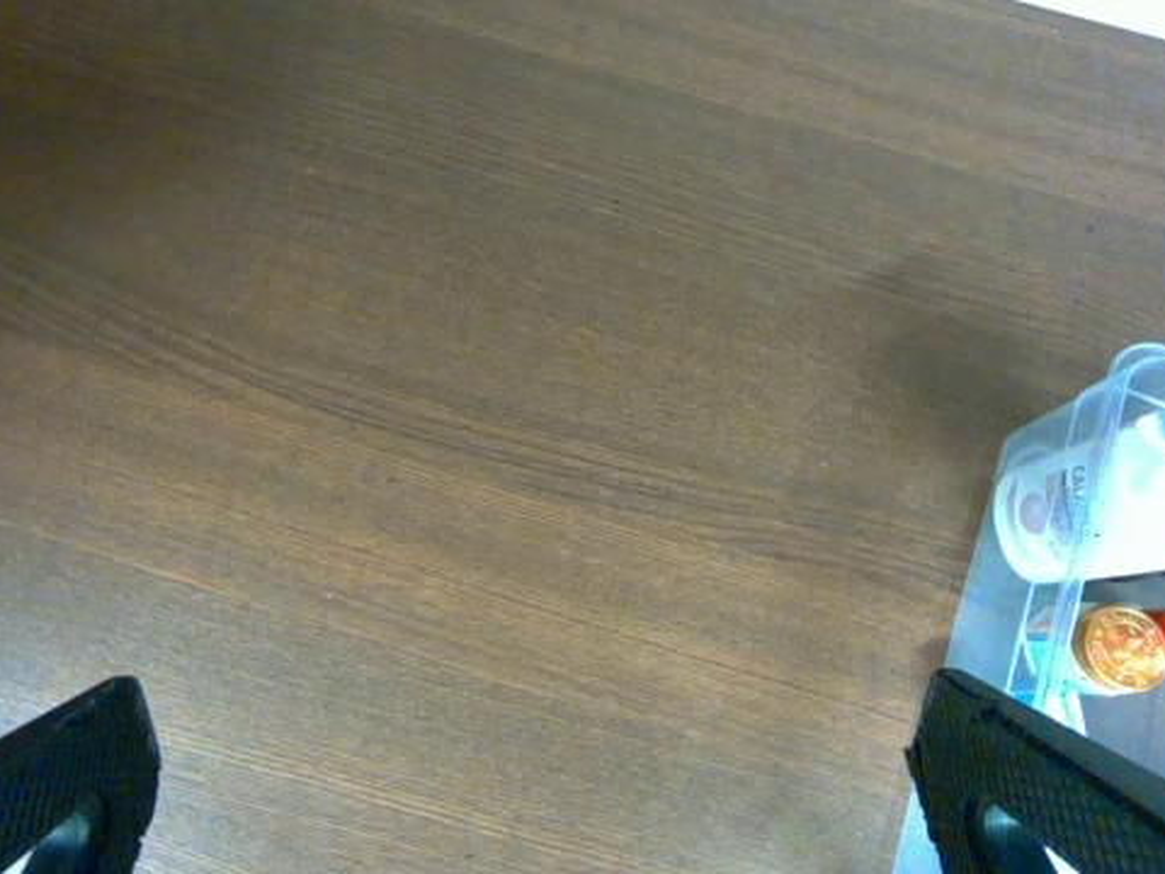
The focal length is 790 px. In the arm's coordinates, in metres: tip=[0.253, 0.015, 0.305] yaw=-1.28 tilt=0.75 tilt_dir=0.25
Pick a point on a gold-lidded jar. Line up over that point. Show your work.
Gold-lidded jar: pixel (1120, 642)
Where the gripper would land: (513, 685)
Offset right in the picture ≈ 0.283 m
Offset up in the picture ≈ 0.022 m
Picture right, in the arm's axes = (cos(yaw), sin(yaw)) = (cos(-1.28), sin(-1.28)) = (0.287, -0.958)
Picture up, in the arm's axes = (-sin(yaw), cos(yaw)) = (0.958, 0.287)
Move = offset right · picture right + offset up · picture up = 0.283 · (0.287, -0.958) + 0.022 · (0.958, 0.287) = (0.102, -0.265) m
Goal = tip + move = (0.253, 0.015) + (0.102, -0.265) = (0.355, -0.250) m
Distance to move = √(0.102² + (-0.265)²) = 0.284 m
Lined up before the move (within 0.02 m)? 0.284 ≥ 0.02, so no
